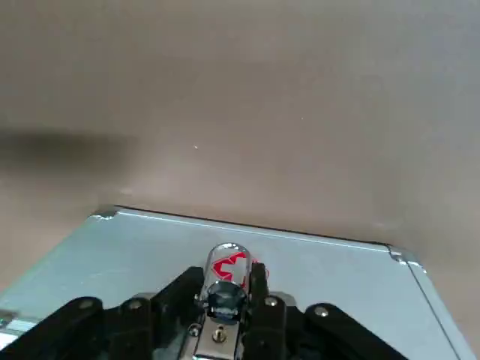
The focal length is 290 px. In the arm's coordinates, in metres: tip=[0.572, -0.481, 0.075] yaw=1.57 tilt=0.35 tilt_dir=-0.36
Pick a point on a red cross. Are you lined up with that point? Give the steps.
Red cross: at (228, 268)
Spot straight below the gripper: (227, 273)
Error right in the picture ≈ 0.000 m
Error up in the picture ≈ 0.001 m
Picture right, in the arm's axes = (cos(yaw), sin(yaw)) = (cos(1.57), sin(1.57)) = (0.001, 1.000)
Picture up, in the arm's axes = (-sin(yaw), cos(yaw)) = (-1.000, 0.001)
Move = error right * picture right + error up * picture up = 0.000 * (0.001, 1.000) + 0.001 * (-1.000, 0.001) = (-0.001, 0.000) m
New position = tip + move = (0.572, -0.481) + (-0.001, 0.000) = (0.571, -0.481) m
Length of the move = sqrt((-0.001)^2 + 0.000^2) = 0.001 m
Lined up (within 0.02 m)? 0.001 < 0.02, so yes
